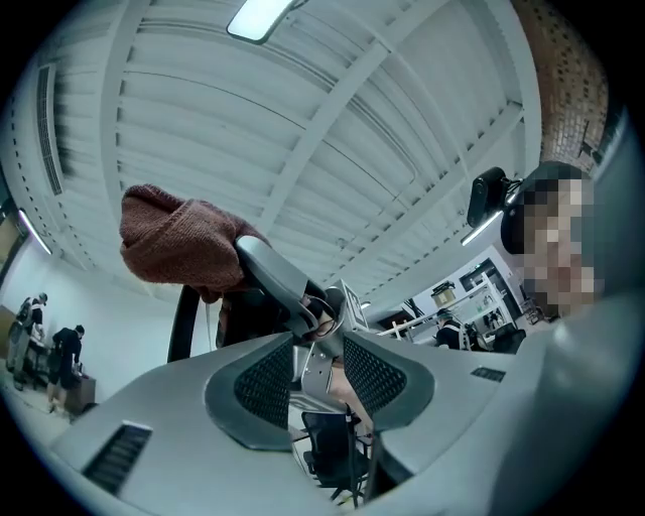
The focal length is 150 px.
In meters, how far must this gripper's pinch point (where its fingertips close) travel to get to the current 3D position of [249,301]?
0.08

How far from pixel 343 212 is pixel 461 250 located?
9.619 feet

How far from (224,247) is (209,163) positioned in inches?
54.86

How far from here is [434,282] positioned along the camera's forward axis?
125.91 inches

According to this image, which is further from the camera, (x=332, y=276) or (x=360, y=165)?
(x=332, y=276)

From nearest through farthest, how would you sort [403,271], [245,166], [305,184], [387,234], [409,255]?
[245,166] → [305,184] → [387,234] → [409,255] → [403,271]

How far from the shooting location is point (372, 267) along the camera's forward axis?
9.024 feet

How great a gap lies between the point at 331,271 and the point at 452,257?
271.6 centimetres

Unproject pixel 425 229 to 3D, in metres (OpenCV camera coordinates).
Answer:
(1.669, -0.383, 2.082)

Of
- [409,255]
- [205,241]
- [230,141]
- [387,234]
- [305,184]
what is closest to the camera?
[205,241]

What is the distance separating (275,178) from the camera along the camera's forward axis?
120.4cm

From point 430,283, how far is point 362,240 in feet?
8.67

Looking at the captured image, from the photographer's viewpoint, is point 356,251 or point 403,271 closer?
point 356,251

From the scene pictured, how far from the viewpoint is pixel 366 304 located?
313.4 cm

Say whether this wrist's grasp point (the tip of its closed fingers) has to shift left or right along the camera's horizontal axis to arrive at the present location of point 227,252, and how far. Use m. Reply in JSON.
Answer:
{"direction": "left", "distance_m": 0.082}

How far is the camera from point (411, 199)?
158.9 cm

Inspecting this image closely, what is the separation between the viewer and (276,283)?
12.4 cm

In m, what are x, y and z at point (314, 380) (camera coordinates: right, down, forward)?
(-0.004, 0.106, 0.105)

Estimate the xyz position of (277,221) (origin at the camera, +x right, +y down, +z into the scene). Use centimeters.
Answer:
(-44.7, -35.0, 158.2)

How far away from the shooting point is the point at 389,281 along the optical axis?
11.303 feet

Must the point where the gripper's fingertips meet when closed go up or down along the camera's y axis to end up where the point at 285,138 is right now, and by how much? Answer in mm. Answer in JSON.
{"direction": "up", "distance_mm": 914}

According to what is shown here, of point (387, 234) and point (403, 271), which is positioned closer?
point (387, 234)

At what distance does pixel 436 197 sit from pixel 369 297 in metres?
3.05

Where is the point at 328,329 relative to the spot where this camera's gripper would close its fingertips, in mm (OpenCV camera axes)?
(1, 21, 30)

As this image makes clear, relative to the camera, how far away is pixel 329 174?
125.7 cm

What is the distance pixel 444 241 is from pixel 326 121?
3.02 metres

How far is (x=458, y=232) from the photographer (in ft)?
7.60
